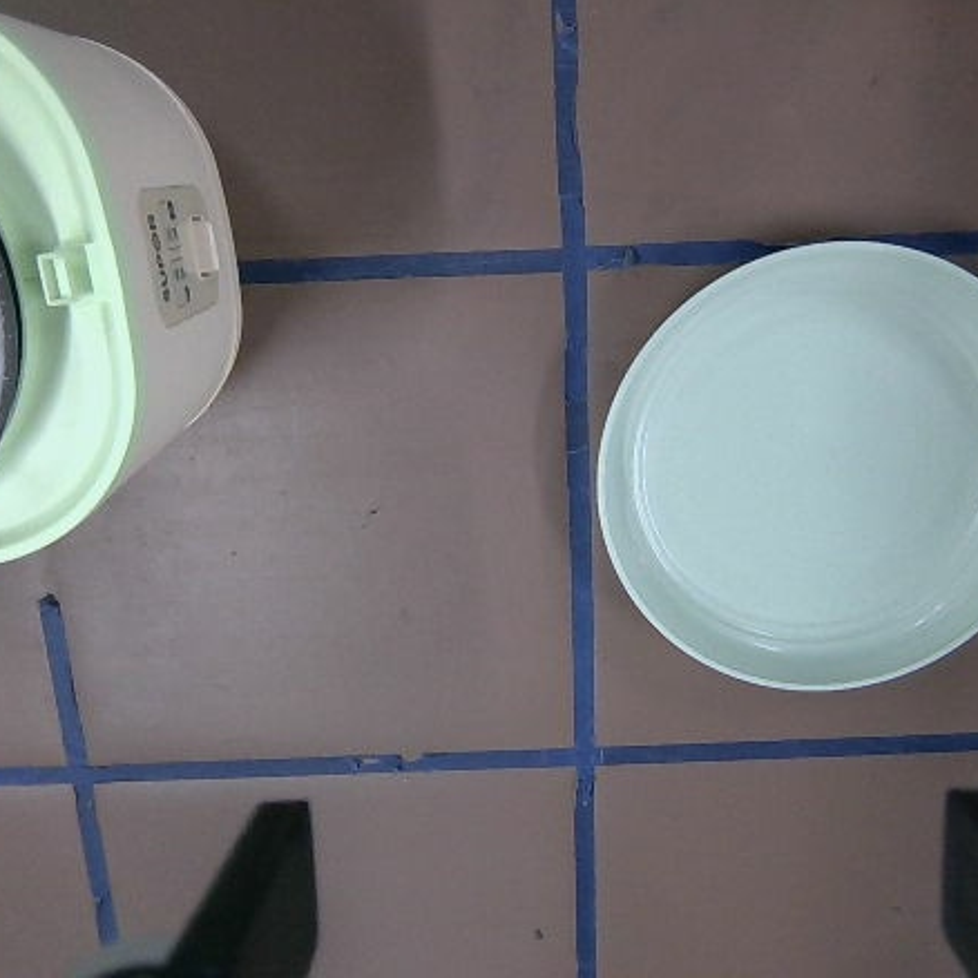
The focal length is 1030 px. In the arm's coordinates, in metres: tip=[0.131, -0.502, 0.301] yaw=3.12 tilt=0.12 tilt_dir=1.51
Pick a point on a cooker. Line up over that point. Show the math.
Cooker: at (97, 418)
Spot straight below the gripper: (576, 427)
Error right in the image ~ -0.138 m
Error up in the image ~ 0.038 m
Image right, in the arm's axes = (cos(yaw), sin(yaw)) = (cos(3.12), sin(3.12)) = (-1.000, 0.022)
Image up, in the arm's axes = (-sin(yaw), cos(yaw)) = (-0.022, -1.000)
Move = error right * image right + error up * image up = -0.138 * (-1.000, 0.022) + 0.038 * (-0.022, -1.000) = (0.137, -0.041) m
Target = tip + move = (0.131, -0.502) + (0.137, -0.041) = (0.268, -0.543) m
Length of the move = sqrt(0.137**2 + (-0.041)**2) = 0.143 m
Already lined up (within 0.02 m)? 0.143 >= 0.02, so no
